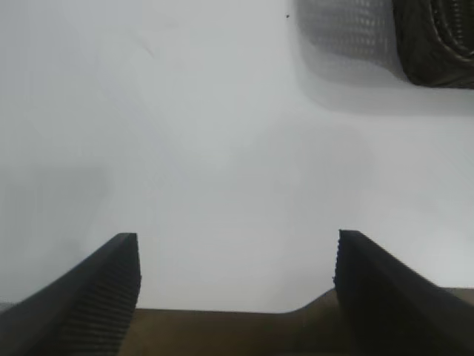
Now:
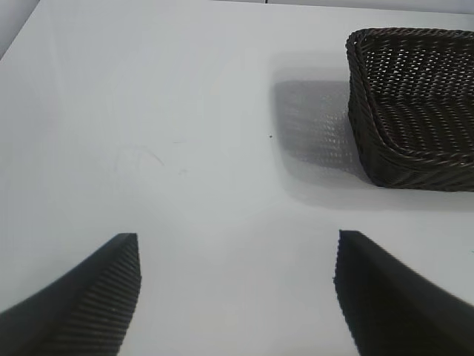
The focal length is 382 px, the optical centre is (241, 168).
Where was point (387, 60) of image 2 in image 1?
out of view
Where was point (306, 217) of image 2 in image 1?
[324, 124]
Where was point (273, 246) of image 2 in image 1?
[284, 160]
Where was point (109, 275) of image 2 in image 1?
on the gripper
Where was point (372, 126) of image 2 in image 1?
[425, 12]
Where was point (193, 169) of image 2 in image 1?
[190, 61]
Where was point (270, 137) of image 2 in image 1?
[287, 17]
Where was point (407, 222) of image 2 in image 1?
[444, 130]
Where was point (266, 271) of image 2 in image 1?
[276, 188]
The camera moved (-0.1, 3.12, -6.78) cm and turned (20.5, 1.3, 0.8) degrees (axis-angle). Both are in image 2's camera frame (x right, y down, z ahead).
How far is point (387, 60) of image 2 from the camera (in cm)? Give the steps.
Same point in image 1: out of view, so can't triangulate
Estimated depth ≈ 47.4 cm
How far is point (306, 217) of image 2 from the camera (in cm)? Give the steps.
Same point in image 1: (324, 124)
Lens distortion: small
Corrected for the turn = (324, 124) rotated by (-20.5, -1.3, -0.8) degrees = (317, 261)
Disparity in y = 261 − 217 = 44 px
Pixels from centre = 261 − 168 = 93 px
Depth = (focal length × move down − pixels from centre × move ahead) ÷ disparity = (382 × 3.12 − 93 × (-6.78)) ÷ 44 = (1191.84 − (-630.54)) ÷ 44 = 1822.38 ÷ 44 = 41.4 cm
